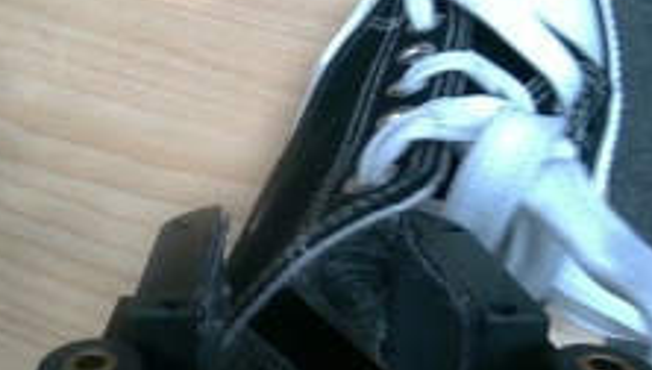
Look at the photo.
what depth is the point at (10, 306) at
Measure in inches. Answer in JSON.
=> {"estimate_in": 6.6}
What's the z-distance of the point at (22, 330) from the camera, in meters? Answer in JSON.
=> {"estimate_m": 0.165}
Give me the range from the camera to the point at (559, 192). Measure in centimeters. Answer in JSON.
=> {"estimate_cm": 12.6}
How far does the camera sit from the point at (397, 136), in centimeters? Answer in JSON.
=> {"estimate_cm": 13.7}
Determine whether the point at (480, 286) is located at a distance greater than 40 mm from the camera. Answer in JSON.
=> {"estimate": true}
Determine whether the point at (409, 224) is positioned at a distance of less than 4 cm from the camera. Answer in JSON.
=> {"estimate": false}
